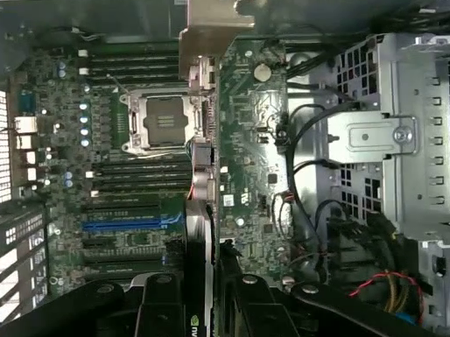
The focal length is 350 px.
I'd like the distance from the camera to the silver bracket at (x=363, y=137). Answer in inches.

12.7 inches

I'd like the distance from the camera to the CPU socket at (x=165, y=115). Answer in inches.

15.5 inches

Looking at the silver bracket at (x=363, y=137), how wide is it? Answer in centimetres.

4.8 centimetres

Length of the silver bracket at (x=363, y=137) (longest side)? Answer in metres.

0.084 metres

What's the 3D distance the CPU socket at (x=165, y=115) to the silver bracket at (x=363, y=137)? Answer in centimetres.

20.5 centimetres

